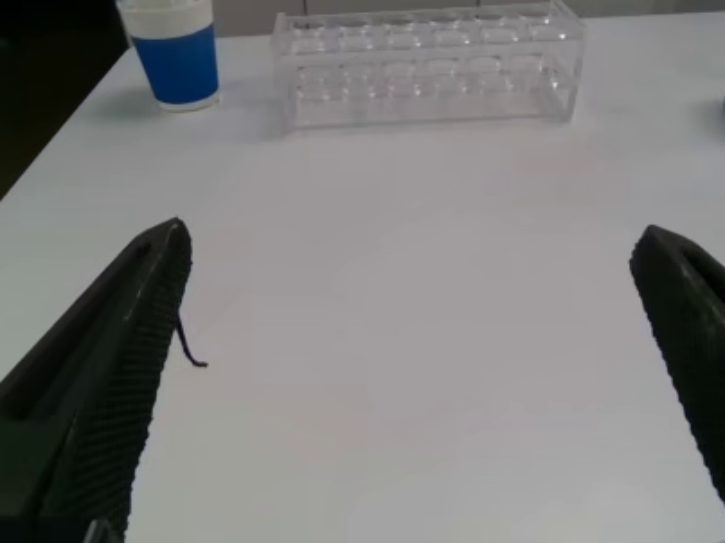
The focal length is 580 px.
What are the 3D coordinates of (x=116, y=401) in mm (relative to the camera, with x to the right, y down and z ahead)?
(-35, 19, 83)

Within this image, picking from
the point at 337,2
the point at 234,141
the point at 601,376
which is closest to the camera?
the point at 601,376

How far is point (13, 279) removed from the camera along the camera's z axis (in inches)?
13.77

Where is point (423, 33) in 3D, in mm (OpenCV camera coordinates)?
(49, -190, 459)

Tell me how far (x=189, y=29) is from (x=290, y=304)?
0.28m

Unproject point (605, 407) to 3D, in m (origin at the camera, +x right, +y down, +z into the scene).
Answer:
(0.110, 0.061, 0.264)

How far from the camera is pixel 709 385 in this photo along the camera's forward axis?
0.09 m

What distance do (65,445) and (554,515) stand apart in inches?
8.10

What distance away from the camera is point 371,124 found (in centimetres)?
47.8

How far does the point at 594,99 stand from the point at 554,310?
268 mm

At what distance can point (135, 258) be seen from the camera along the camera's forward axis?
0.334 feet

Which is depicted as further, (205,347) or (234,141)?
(234,141)

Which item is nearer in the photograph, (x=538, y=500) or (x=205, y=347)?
(x=538, y=500)

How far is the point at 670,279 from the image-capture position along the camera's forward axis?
10.5cm

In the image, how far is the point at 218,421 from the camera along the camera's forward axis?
0.874ft

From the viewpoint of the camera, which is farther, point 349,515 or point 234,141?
point 234,141

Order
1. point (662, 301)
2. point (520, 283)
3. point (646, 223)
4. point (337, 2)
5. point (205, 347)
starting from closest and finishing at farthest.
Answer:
1. point (662, 301)
2. point (205, 347)
3. point (520, 283)
4. point (646, 223)
5. point (337, 2)

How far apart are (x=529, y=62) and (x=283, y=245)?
25.1cm

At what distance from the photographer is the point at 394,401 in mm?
271

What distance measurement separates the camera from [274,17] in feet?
4.29

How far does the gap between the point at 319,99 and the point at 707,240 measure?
29.5cm

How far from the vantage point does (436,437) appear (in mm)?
256

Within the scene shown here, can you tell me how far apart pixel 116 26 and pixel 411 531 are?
3.41 metres
